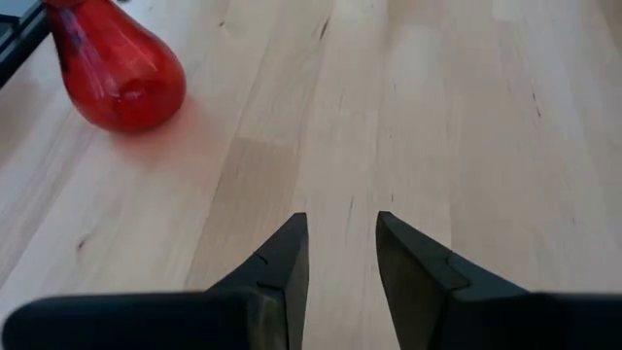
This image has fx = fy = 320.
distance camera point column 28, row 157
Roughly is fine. 20 centimeters
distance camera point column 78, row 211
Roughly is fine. 19 centimeters
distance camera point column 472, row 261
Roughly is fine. 17 centimeters
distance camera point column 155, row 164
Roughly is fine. 20 centimeters
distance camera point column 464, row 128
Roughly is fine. 22 centimeters
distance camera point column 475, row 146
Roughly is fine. 21 centimeters
